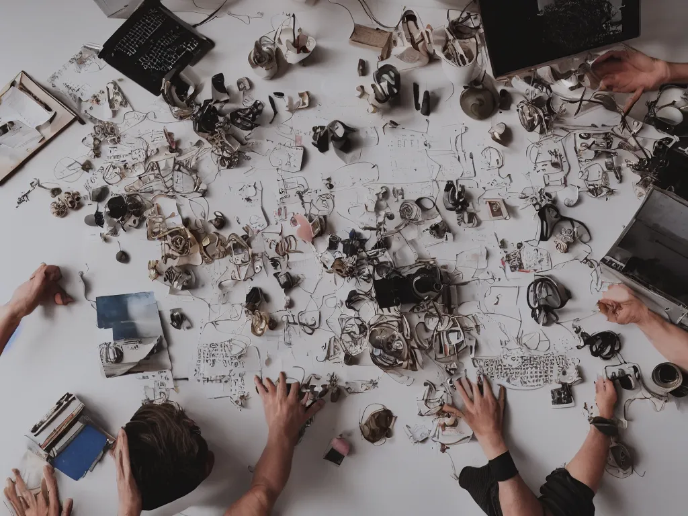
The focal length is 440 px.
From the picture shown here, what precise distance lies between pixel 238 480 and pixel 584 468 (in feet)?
4.45

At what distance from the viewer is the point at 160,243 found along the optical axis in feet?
6.03

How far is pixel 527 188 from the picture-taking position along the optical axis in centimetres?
179

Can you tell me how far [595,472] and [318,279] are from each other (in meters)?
1.28

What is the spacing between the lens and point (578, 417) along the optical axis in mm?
1735

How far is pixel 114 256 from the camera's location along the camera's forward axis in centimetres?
185

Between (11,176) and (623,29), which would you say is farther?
(11,176)

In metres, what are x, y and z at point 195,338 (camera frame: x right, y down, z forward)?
(-0.62, 0.33, 1.82)

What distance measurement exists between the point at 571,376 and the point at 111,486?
1.92 metres

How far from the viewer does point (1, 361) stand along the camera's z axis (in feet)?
6.09

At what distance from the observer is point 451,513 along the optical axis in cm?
175

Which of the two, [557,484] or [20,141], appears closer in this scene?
[557,484]

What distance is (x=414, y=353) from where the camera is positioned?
1748mm

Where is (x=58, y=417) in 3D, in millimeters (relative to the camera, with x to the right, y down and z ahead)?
(-1176, 657, 1809)

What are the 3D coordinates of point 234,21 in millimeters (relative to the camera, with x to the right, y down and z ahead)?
(-475, -1022, 1901)

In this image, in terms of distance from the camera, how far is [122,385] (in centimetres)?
183

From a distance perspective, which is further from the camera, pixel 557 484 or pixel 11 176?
pixel 11 176

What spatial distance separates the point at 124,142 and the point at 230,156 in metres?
0.47

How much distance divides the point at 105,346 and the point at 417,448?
1346 millimetres

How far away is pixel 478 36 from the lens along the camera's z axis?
1842 millimetres

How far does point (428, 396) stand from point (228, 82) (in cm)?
156
